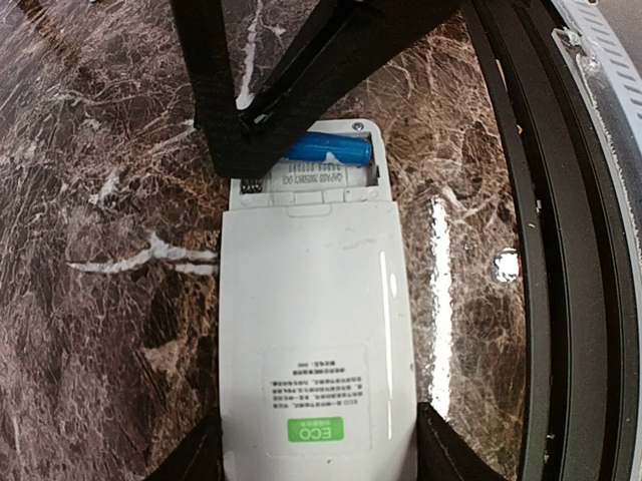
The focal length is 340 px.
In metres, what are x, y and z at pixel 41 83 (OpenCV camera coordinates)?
(-0.190, -0.111, 0.171)

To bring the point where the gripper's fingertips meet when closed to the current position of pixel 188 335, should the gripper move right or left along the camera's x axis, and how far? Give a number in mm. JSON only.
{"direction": "left", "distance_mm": 45}

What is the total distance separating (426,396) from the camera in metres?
0.097

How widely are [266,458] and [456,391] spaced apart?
6.2 centimetres

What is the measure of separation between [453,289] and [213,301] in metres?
0.081

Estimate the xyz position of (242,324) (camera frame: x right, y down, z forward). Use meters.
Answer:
(-0.020, 0.023, 0.093)

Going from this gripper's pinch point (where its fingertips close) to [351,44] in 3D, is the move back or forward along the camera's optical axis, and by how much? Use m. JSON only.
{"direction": "back", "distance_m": 0.024}

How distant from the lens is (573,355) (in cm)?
9.5

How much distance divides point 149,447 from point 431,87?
7.20 inches

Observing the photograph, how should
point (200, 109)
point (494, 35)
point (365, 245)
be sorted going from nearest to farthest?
point (200, 109), point (365, 245), point (494, 35)

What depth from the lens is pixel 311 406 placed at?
8.4 cm

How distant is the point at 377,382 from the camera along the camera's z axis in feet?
0.278

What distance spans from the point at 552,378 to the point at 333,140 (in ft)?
0.372

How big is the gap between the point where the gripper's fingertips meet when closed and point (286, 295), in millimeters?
40

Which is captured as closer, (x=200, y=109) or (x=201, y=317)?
(x=200, y=109)

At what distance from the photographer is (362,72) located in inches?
2.95

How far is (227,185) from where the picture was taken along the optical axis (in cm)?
12.7

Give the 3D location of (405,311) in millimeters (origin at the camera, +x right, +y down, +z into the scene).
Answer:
(26, 19, 91)

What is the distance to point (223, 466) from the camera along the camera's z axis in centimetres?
8.3

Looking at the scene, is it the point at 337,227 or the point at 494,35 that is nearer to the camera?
the point at 337,227

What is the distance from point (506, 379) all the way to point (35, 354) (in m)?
0.186

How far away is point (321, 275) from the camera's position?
9.6 centimetres

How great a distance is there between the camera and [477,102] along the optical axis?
131 millimetres

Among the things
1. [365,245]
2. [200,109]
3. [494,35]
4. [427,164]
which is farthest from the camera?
[494,35]

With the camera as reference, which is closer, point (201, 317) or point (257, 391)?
point (257, 391)

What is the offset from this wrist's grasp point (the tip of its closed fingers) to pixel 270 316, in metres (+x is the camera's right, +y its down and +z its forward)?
(-0.014, -0.034, 0.000)

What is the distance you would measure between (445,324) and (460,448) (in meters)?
0.046
